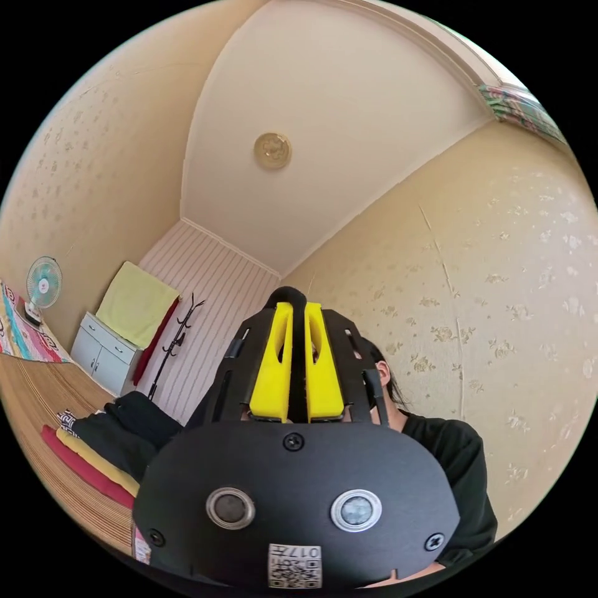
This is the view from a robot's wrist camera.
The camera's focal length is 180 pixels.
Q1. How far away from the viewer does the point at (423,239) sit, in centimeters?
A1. 83.1

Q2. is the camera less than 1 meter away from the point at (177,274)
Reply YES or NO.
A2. NO

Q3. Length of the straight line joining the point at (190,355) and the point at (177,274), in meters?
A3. 1.188

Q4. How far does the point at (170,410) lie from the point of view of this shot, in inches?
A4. 62.3

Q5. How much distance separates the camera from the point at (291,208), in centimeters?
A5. 190.4

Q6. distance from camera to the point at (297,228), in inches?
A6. 83.7

